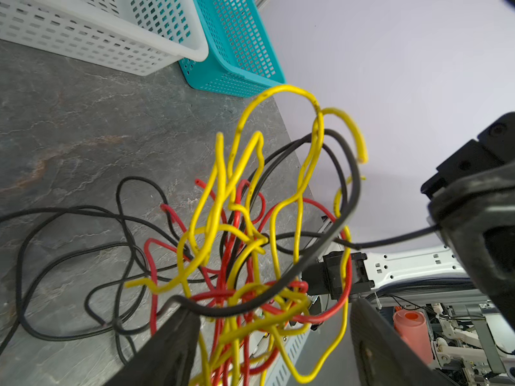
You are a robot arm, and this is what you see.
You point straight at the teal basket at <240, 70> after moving 47 mm to the left and 92 mm up.
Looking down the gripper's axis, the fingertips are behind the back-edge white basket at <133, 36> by 197 mm.
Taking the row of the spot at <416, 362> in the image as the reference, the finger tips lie above it.
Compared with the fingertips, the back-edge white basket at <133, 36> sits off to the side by 134 mm to the left.
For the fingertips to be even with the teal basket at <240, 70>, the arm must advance 355 mm.
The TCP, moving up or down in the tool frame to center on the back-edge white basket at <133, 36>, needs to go 118 mm up.
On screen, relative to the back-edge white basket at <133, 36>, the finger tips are lower.
